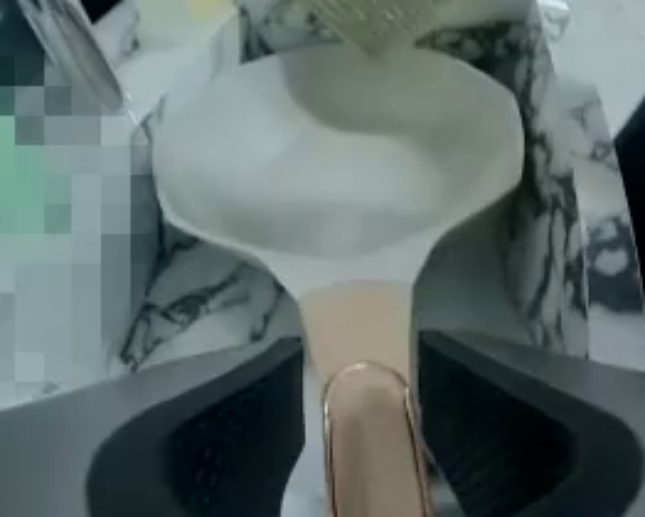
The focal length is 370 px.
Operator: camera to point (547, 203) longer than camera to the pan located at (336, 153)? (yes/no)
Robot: No
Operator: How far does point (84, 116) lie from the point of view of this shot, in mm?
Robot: 285 mm
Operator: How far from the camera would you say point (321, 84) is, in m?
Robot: 0.396 m
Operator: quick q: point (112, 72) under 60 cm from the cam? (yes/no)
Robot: Yes
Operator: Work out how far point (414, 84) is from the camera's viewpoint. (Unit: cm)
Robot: 36.0 cm
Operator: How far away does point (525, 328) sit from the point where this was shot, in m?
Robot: 0.230 m
